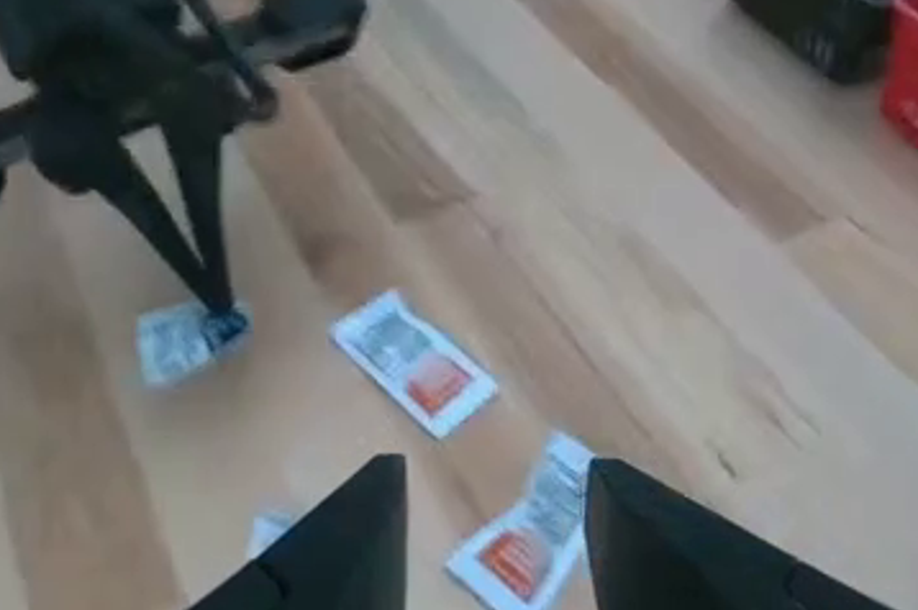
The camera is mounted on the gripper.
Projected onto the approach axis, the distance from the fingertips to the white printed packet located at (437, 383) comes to 18.8 centimetres.
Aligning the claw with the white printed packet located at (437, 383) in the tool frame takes 0.4 centimetres to the left and 6.6 centimetres down.
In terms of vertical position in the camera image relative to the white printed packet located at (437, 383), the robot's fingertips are further down.
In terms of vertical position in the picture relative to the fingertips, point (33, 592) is further down.
